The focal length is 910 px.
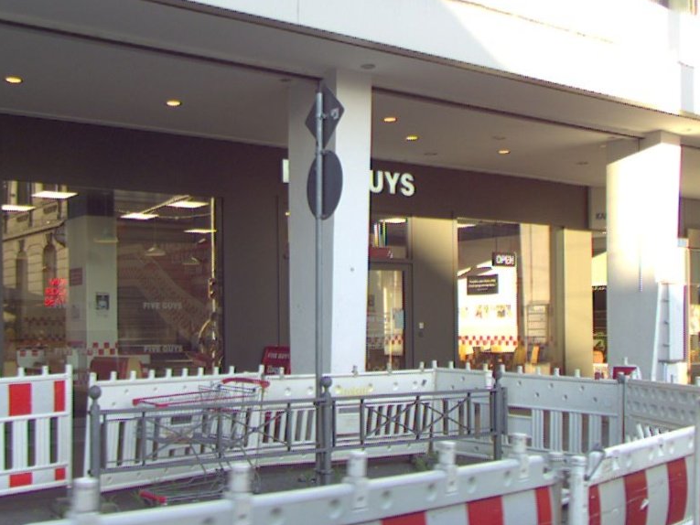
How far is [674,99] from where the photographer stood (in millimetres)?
12169

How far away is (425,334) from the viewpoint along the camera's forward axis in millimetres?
15572

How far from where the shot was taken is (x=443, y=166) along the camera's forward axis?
16045mm

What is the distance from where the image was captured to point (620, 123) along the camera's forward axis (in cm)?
1340

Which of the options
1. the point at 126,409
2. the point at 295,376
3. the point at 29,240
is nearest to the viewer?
the point at 126,409

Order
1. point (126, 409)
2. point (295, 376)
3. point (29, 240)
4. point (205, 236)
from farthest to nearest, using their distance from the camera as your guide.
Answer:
point (29, 240)
point (205, 236)
point (295, 376)
point (126, 409)

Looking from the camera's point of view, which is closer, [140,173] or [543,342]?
[140,173]

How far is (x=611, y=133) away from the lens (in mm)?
14188

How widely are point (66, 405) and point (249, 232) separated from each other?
6.37m

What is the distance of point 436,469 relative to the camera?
9.35 metres

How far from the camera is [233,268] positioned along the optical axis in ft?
43.2

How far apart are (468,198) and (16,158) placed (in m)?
8.27

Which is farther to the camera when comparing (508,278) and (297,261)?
(508,278)

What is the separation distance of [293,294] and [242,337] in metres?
3.22

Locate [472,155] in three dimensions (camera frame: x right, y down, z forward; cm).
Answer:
(197, -168, 1544)

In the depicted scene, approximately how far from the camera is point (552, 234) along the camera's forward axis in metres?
22.5

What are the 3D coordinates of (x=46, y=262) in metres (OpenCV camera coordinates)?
(-7.70, -0.04, 22.33)

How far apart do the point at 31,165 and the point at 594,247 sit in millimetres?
11550

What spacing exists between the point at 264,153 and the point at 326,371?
5174 millimetres

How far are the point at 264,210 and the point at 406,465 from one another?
512cm

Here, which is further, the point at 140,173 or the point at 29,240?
the point at 29,240

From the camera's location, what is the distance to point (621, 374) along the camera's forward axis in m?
14.0

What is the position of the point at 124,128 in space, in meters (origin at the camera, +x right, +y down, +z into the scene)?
(-3.04, -1.75, 12.11)
